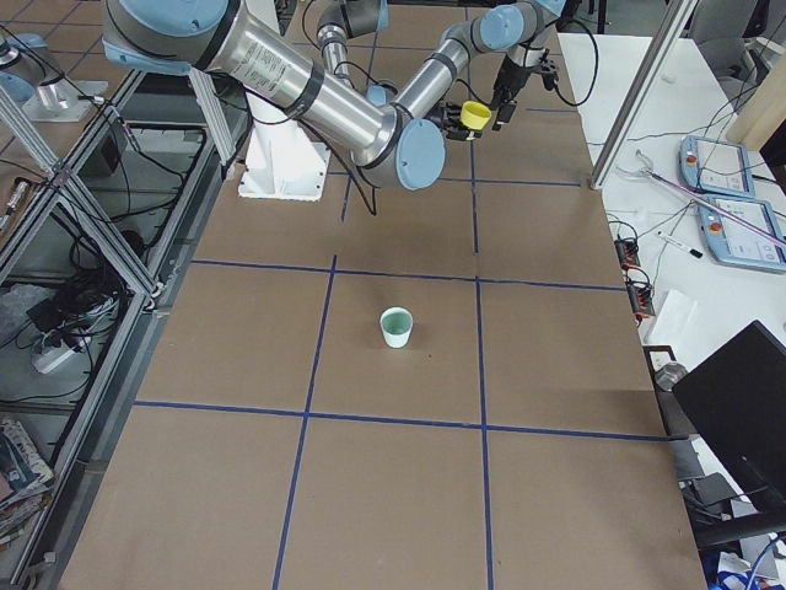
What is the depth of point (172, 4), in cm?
52.6
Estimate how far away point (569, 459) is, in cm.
96.7
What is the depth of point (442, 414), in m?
1.023
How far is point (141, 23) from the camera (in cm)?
55.0
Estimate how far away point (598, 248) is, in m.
1.301
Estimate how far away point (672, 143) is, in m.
1.738
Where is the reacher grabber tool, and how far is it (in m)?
(704, 200), 1.518 m
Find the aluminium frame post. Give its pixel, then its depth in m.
(665, 44), 1.055 m
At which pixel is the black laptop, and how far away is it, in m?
(735, 400), 0.828 m
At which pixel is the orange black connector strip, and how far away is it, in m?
(640, 295), 1.281 m
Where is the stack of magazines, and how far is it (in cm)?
(25, 477), 151.8 cm
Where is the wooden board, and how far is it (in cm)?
(763, 113), 159.9 cm
